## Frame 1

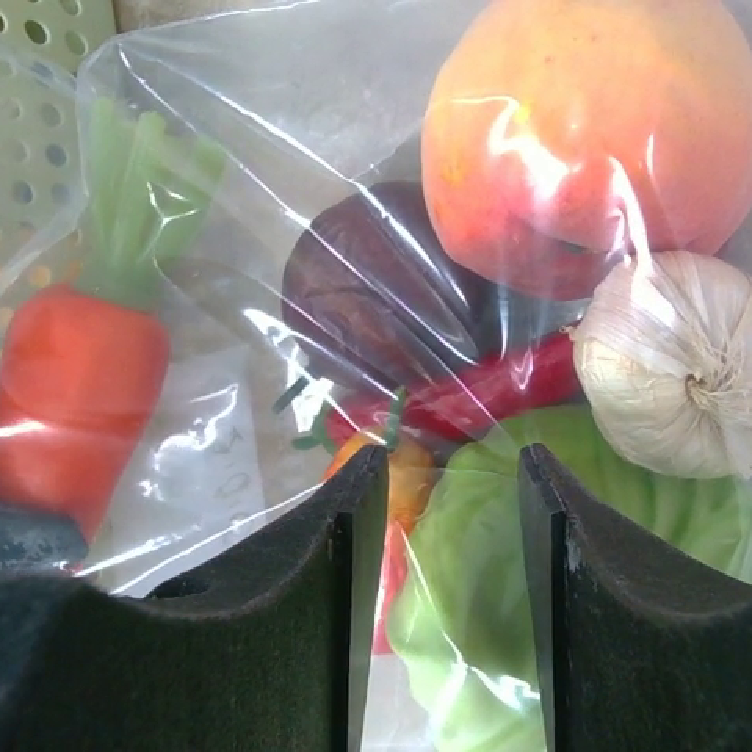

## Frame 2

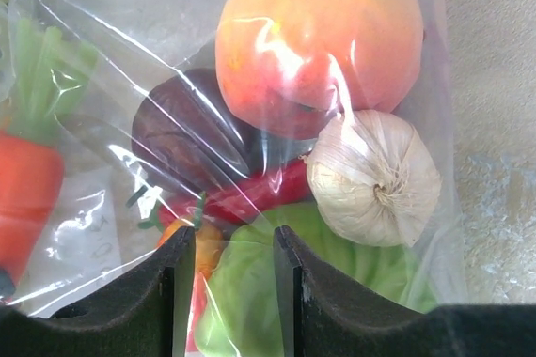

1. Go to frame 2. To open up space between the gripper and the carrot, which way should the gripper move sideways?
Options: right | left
right
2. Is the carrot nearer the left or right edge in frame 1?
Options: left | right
left
